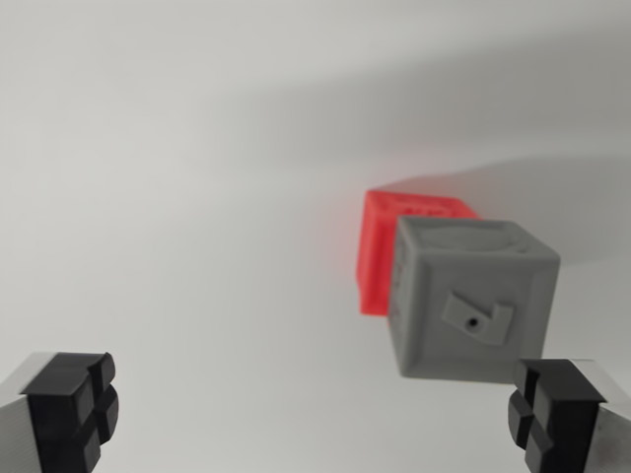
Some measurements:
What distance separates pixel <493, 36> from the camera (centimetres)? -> 26.5 centimetres.
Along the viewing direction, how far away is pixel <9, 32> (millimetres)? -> 268 millimetres.
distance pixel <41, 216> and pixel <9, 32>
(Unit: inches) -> 4.0 inches.
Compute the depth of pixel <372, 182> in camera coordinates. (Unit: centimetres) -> 28.8 centimetres.
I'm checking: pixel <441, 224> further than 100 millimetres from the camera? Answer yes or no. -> Yes.
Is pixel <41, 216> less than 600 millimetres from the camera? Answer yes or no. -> Yes.
